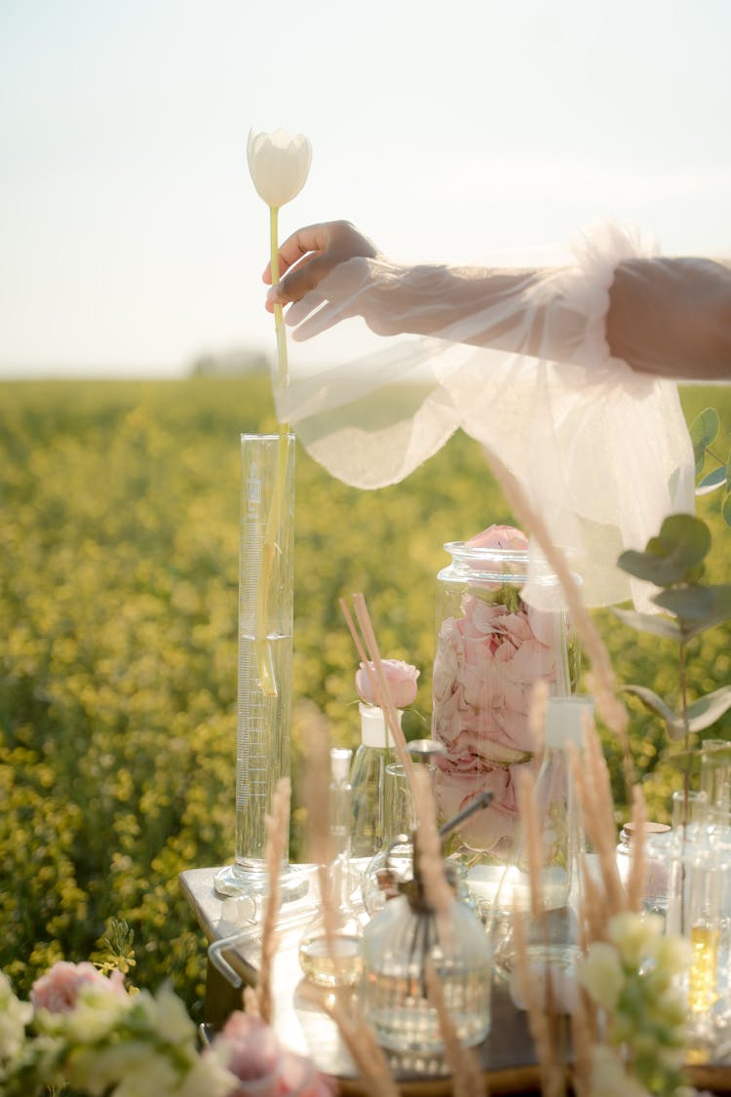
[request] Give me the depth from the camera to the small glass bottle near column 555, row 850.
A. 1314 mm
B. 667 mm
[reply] A
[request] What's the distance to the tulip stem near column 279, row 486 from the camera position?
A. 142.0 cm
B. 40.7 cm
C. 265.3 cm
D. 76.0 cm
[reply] A
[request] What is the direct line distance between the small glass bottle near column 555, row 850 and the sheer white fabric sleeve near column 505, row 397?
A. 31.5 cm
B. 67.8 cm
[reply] A
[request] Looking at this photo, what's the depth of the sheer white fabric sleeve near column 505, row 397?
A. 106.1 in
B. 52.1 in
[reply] B
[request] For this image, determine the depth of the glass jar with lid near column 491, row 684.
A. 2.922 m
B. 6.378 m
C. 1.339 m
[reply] C
